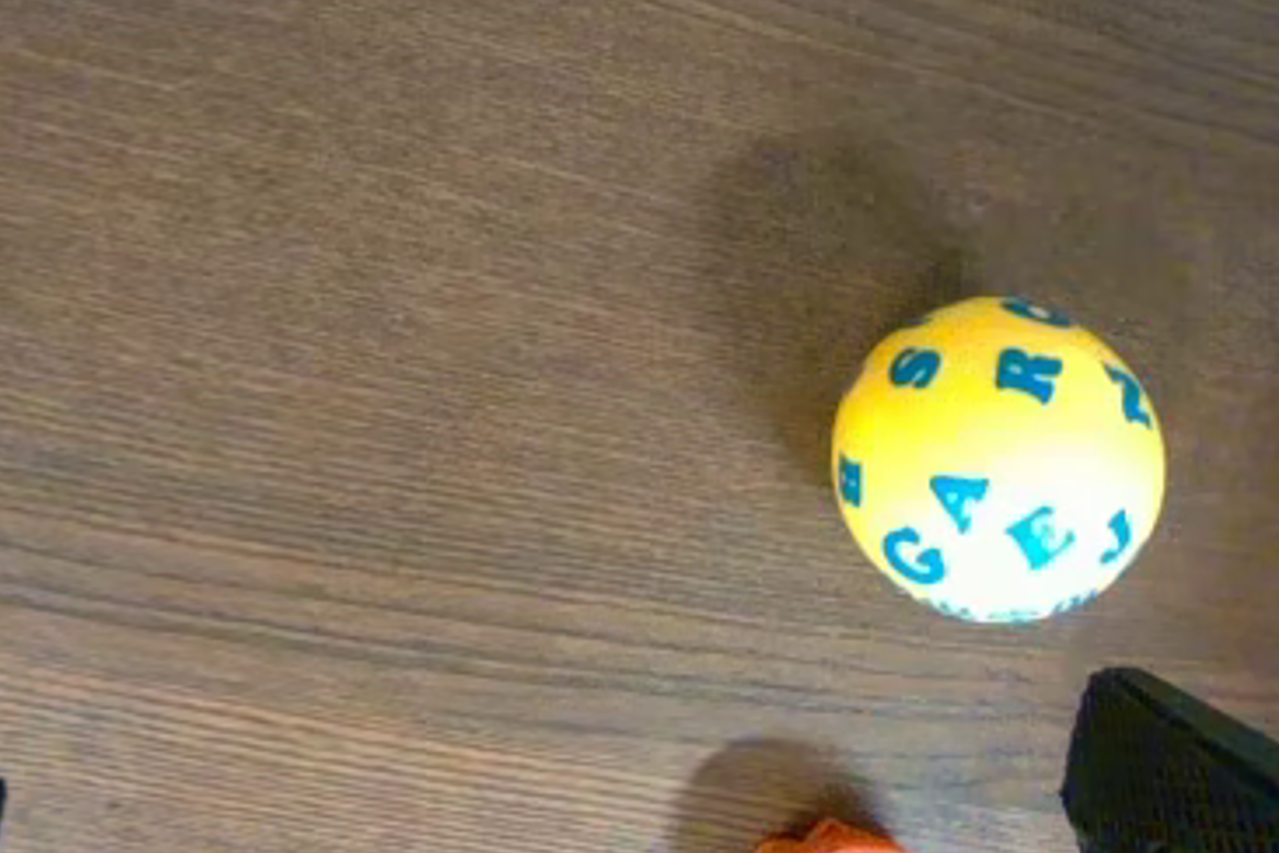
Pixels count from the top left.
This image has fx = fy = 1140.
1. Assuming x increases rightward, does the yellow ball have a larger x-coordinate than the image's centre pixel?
Yes
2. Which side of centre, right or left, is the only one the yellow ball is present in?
Right
